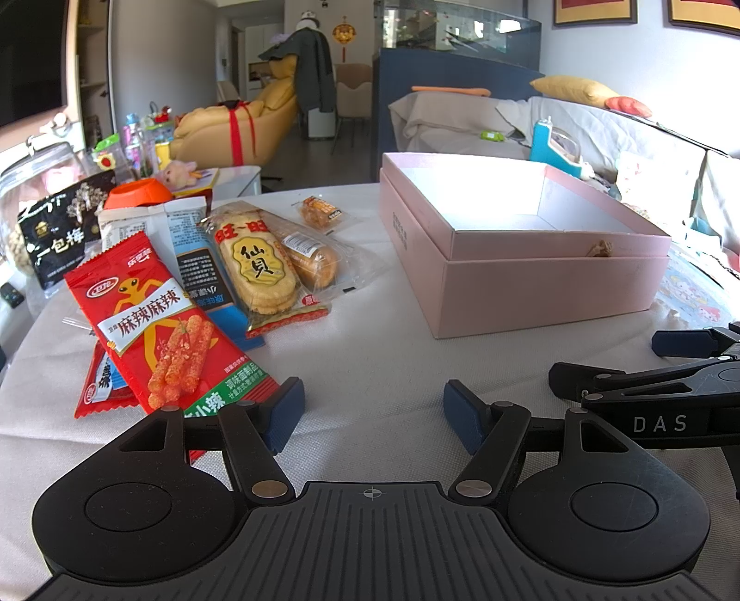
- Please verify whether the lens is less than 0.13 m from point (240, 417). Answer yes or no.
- Yes
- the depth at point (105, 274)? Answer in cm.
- 15.9 cm
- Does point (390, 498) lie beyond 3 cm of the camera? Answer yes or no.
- Yes
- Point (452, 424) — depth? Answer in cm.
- 12.9 cm
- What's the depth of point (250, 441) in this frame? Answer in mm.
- 77 mm
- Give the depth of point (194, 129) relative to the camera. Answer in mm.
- 1374 mm
